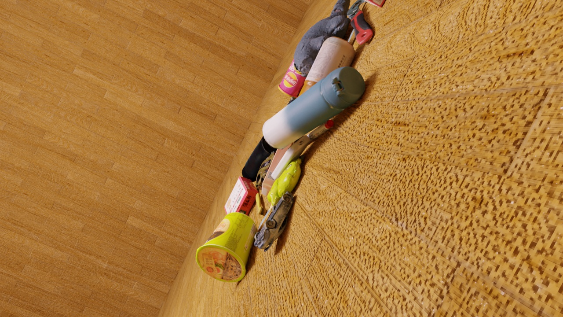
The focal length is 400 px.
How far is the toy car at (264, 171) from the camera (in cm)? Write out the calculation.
Opposite edges: (273, 152), (258, 191)
True size across the view ≈ 10.9 cm
Size in pixels = √((273 − 258)² + (191 − 152)²) = 42 px
Distance from the camera = focal length × true size / size in pixels = 400 × 10.9 / 42 = 103.8 cm
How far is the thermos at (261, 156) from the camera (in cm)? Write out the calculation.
Opposite edges: (268, 144), (244, 177)
True size across the view ≈ 11.9 cm
Size in pixels = √((268 − 244)² + (177 − 144)²) = 41 px
Distance from the camera = focal length × true size / size in pixels = 400 × 11.9 / 41 = 116.1 cm
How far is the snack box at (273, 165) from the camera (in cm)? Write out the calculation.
Opposite edges: (288, 145), (264, 197)
True size across the view ≈ 13.3 cm
Size in pixels = √((288 − 264)² + (197 − 145)²) = 57 px
Distance from the camera = focal length × true size / size in pixels = 400 × 13.3 / 57 = 93.3 cm
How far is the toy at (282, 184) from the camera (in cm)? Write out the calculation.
Opposite edges: (301, 159), (267, 200)
True size across the view ≈ 10.3 cm
Size in pixels = √((301 − 267)² + (200 − 159)²) = 53 px
Distance from the camera = focal length × true size / size in pixels = 400 × 10.3 / 53 = 77.7 cm
